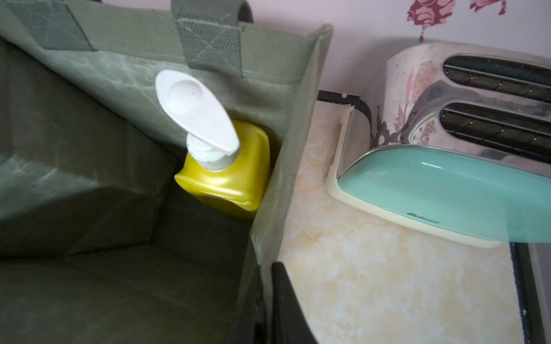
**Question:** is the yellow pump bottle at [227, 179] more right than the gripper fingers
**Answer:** nope

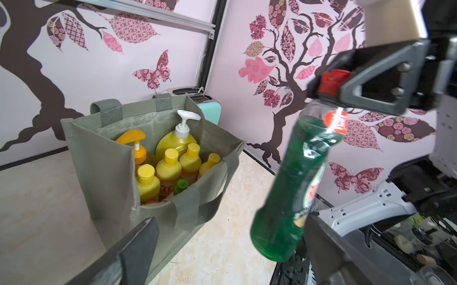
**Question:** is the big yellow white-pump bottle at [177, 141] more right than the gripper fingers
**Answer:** nope

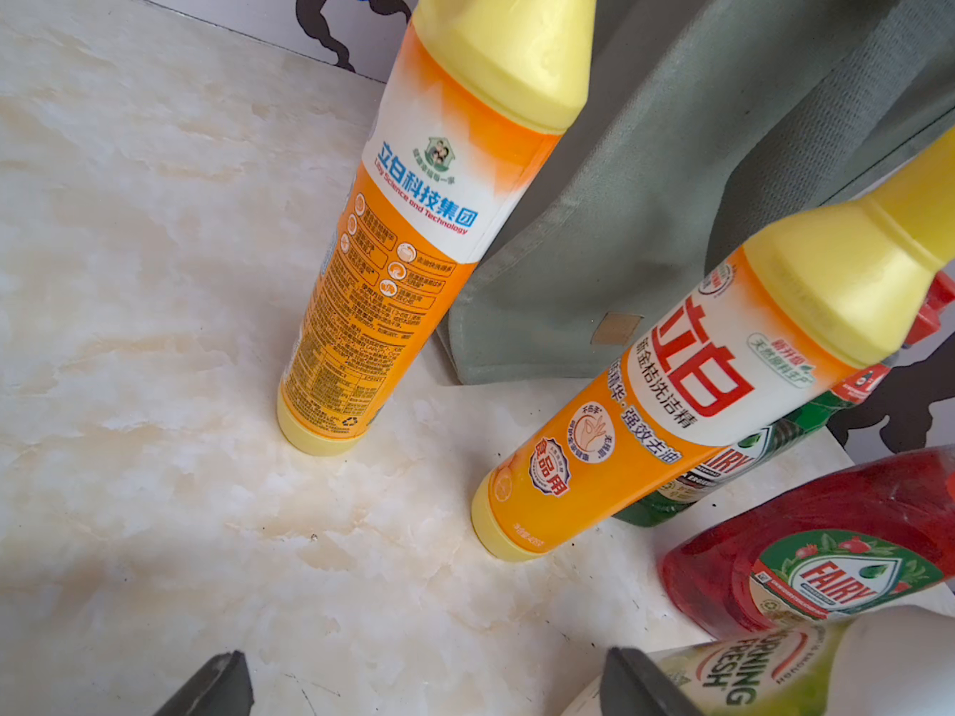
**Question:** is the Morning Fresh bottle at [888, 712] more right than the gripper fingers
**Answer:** yep

